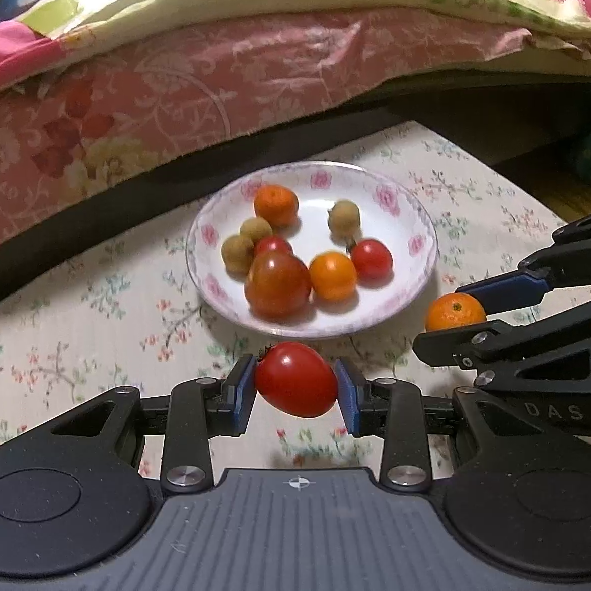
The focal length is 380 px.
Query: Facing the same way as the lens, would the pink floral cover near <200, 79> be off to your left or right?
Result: Left.
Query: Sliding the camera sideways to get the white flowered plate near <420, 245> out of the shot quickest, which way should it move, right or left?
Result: Left.
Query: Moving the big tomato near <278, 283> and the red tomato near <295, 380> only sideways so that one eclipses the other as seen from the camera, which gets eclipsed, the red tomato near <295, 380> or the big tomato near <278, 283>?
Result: The big tomato.
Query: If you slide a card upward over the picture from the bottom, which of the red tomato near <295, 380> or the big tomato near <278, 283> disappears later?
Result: The big tomato.
